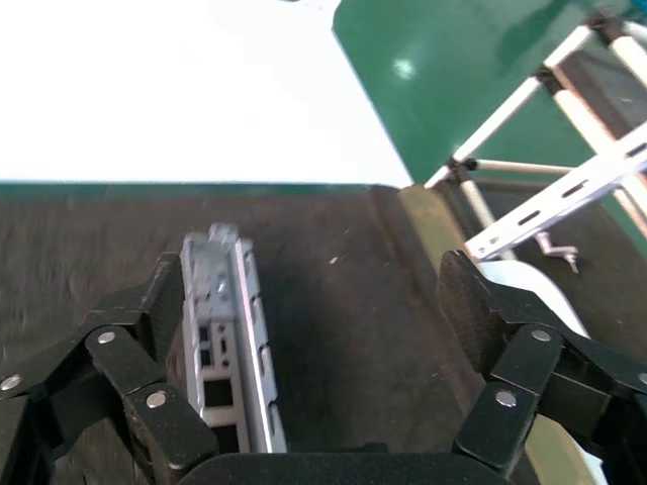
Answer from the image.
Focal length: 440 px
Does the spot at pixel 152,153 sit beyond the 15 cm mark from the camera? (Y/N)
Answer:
Y.
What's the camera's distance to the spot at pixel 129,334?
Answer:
The camera is 11 cm from the spot at pixel 129,334.
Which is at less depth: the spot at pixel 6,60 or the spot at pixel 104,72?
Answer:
The spot at pixel 6,60 is the nearer one.
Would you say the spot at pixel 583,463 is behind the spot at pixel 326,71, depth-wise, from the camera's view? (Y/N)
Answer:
N.
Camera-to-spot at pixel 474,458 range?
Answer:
Looks like 7 cm.
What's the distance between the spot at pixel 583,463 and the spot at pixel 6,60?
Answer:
Just about 48 cm.
